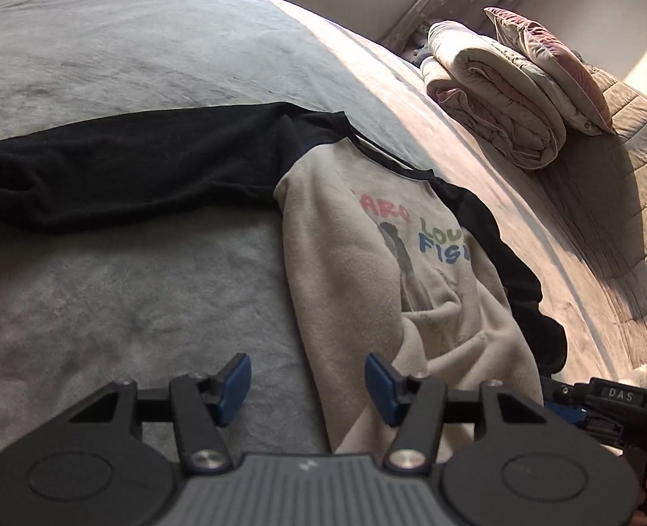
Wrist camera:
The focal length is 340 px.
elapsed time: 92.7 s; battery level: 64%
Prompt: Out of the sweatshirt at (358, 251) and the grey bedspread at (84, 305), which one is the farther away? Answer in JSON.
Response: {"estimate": "sweatshirt"}

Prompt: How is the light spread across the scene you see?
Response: The light is uneven, with a bright sunlit strip across the bed and shadow over much of the rest.

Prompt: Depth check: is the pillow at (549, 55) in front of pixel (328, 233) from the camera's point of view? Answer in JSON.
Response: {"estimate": false}

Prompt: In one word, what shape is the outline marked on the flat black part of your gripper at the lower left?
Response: Oval

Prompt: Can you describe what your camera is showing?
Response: A cream sweatshirt with black sleeves and colourful lettering lies on a grey bed cover in front of a black gripper with blue tips, with folded bedding and a pillow in the background.

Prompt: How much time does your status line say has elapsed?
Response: The elapsed time is 92.7 s.

